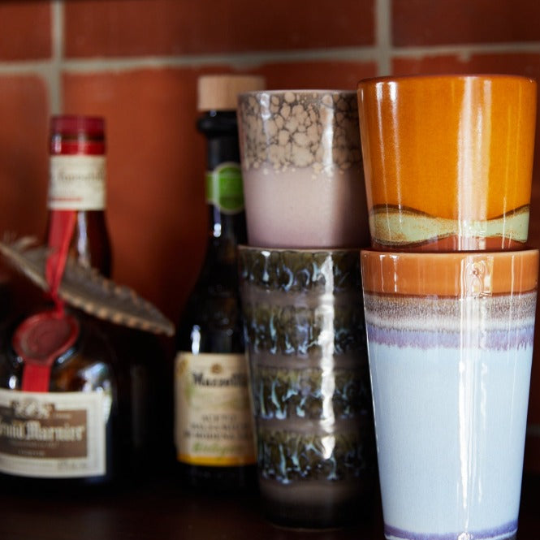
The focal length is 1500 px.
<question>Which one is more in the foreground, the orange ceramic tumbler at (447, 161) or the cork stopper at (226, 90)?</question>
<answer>the orange ceramic tumbler</answer>
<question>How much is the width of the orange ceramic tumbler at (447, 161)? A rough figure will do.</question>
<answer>74mm</answer>
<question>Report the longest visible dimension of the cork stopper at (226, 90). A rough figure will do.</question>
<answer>34mm</answer>
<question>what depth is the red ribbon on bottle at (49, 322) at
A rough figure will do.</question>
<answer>767mm</answer>
